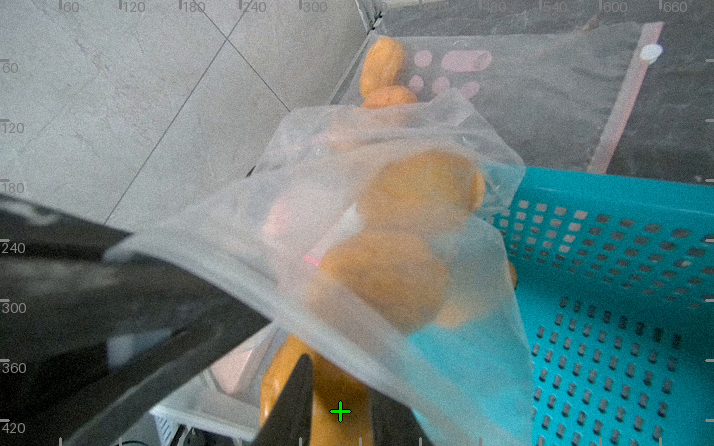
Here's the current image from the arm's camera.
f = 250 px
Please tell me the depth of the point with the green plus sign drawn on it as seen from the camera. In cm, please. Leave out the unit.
8.0
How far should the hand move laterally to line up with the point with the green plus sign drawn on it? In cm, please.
left by 0.2
